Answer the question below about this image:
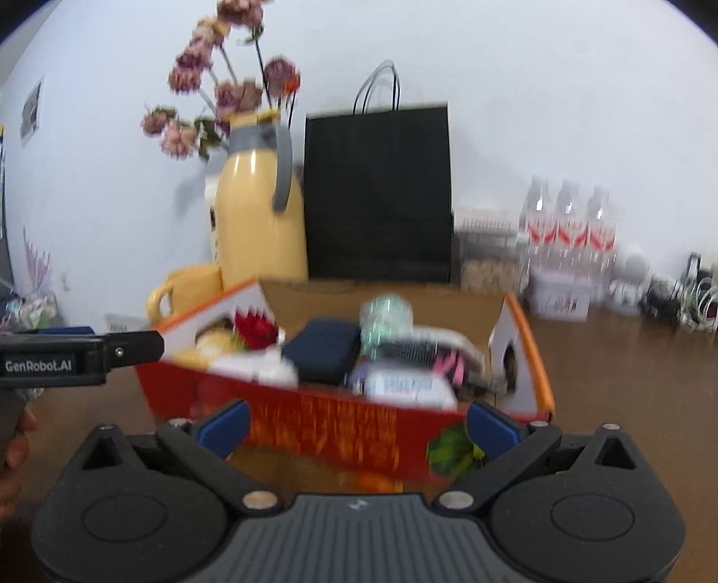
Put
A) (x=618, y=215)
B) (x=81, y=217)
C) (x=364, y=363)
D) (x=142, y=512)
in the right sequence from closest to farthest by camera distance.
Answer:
(x=142, y=512)
(x=364, y=363)
(x=618, y=215)
(x=81, y=217)

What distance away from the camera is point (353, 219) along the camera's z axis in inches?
21.34

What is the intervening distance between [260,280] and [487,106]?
509mm

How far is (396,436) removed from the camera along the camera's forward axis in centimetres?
18.6

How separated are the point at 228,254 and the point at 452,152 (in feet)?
1.42

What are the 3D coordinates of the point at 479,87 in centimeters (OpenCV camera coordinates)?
(22.3, -44.0, 47.8)

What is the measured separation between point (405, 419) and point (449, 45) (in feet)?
2.18

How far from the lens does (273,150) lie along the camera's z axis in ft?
1.39

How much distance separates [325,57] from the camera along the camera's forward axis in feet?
1.73

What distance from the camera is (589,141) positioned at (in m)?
0.45

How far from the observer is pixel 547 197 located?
19.63 inches

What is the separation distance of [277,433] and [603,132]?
0.72 meters

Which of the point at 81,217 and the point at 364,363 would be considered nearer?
the point at 364,363

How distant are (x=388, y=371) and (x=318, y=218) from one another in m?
0.39

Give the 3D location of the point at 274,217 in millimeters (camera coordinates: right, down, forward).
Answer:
(-118, -147, 436)

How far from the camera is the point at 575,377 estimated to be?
309 millimetres

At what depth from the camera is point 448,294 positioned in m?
0.37

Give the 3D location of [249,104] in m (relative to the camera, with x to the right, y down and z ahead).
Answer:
(-0.177, -0.353, 0.432)

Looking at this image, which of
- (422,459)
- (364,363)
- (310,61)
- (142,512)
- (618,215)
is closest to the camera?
(142,512)

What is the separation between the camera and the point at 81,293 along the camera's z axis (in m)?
1.06

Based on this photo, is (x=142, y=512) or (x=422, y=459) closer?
(x=142, y=512)

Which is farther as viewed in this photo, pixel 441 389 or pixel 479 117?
pixel 479 117

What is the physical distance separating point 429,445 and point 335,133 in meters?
0.51
